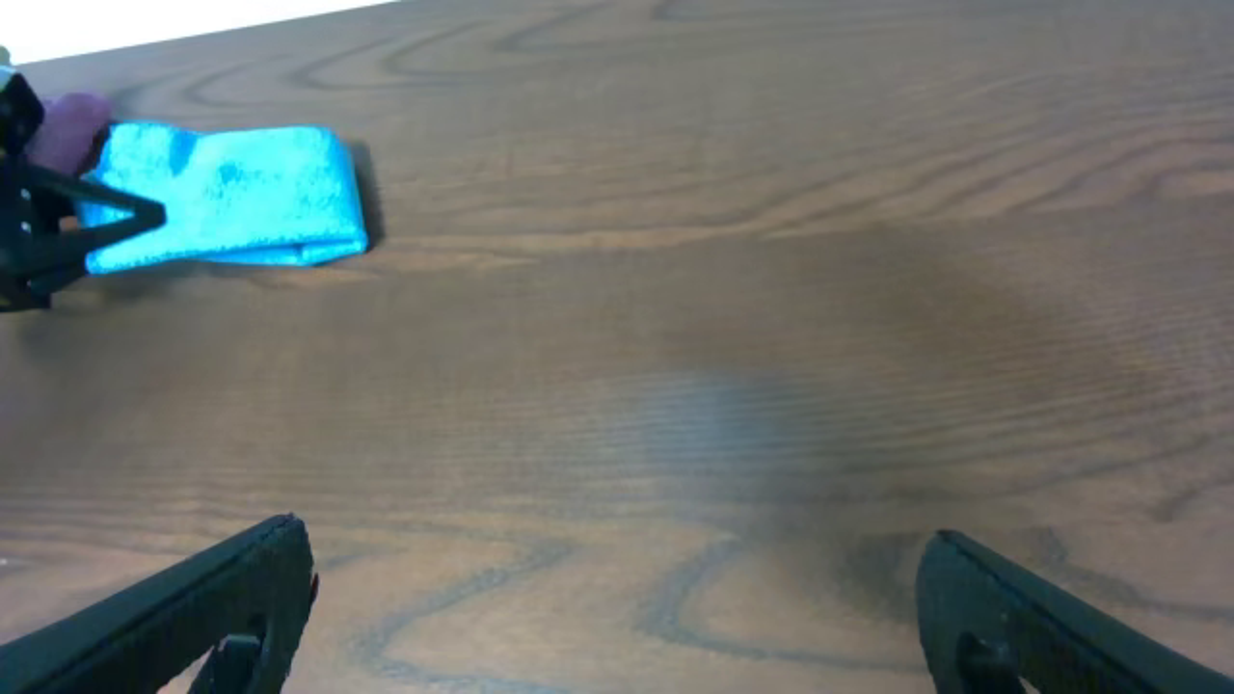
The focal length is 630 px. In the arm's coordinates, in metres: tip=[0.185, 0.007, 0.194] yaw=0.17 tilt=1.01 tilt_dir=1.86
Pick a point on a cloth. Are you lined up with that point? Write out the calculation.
Cloth: at (255, 191)
Where the gripper would land if it went straight down: (703, 682)
Offset right in the image ≈ -0.263 m
Offset up in the image ≈ 0.280 m
Image right, in the arm's axes = (cos(yaw), sin(yaw)) = (cos(0.17), sin(0.17)) = (0.986, 0.169)
Image up, in the arm's axes = (-sin(yaw), cos(yaw)) = (-0.169, 0.986)
Move = offset right × image right + offset up × image up = -0.263 × (0.986, 0.169) + 0.280 × (-0.169, 0.986) = (-0.307, 0.232) m
Goal = tip + move = (0.185, 0.007) + (-0.307, 0.232) = (-0.122, 0.239) m
Length of the move = √((-0.307)² + 0.232²) = 0.385 m
Lined up (within 0.02 m)? 0.385 ≥ 0.02, so no
